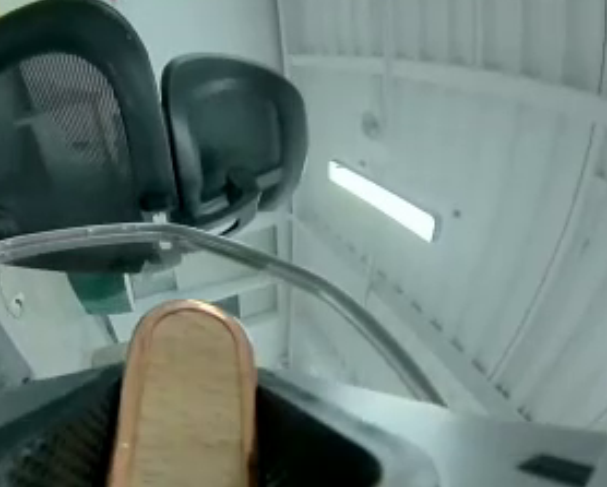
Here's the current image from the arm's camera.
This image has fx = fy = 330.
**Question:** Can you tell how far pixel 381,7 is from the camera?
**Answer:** 218 cm

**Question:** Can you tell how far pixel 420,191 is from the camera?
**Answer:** 254 cm

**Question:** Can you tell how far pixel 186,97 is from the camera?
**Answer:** 29 cm

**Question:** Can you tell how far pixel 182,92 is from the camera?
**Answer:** 28 cm

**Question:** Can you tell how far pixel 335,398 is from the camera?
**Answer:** 8 cm

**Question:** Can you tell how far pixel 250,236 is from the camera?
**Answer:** 429 cm

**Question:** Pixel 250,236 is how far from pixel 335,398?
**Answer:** 427 cm

